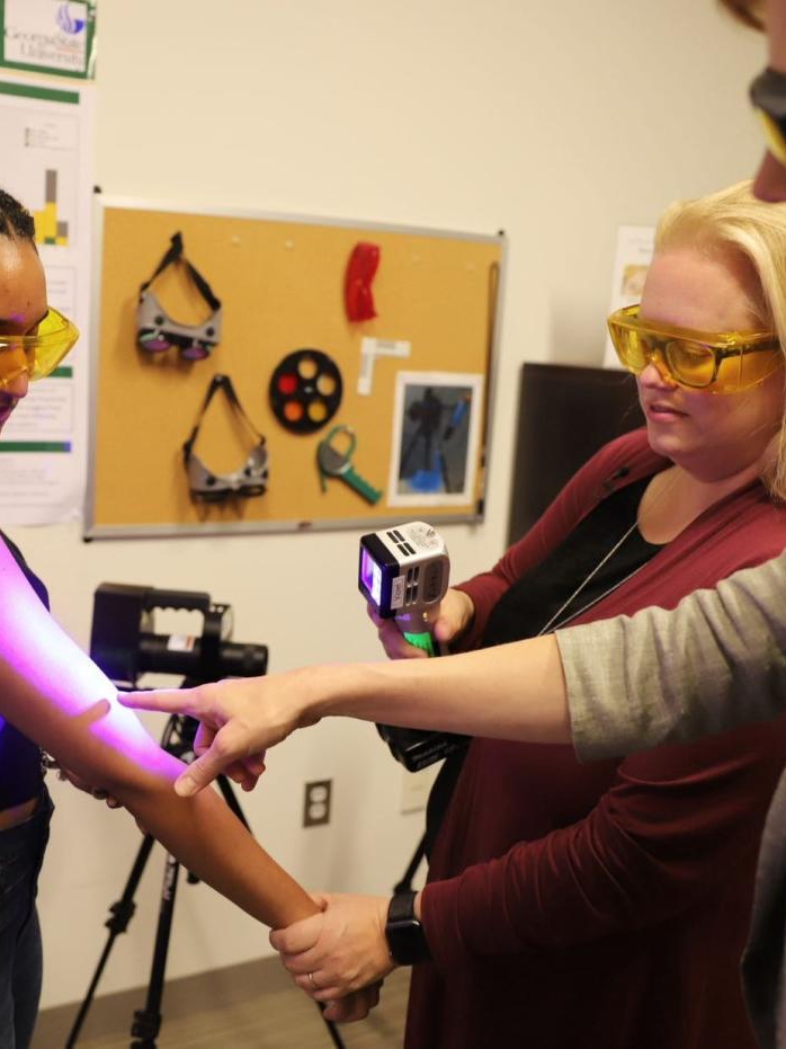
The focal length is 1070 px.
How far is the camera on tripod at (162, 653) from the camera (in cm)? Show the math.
Opposite edges: (89, 635), (268, 651)
True size parallel to the image plane ≈ 28.3 cm
Apparent size = √((268 − 89)² + (651 − 635)²) = 180 px
Distance = focal length × true size / apparent size = 1070 × 28.3 / 180 = 168.2 cm
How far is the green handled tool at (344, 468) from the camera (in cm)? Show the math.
Opposite edges: (334, 426), (370, 506)
True size parallel to the image plane ≈ 23.3 cm
Apparent size = √((370 − 334)² + (506 − 426)²) = 88 px
Distance = focal length × true size / apparent size = 1070 × 23.3 / 88 = 283.3 cm
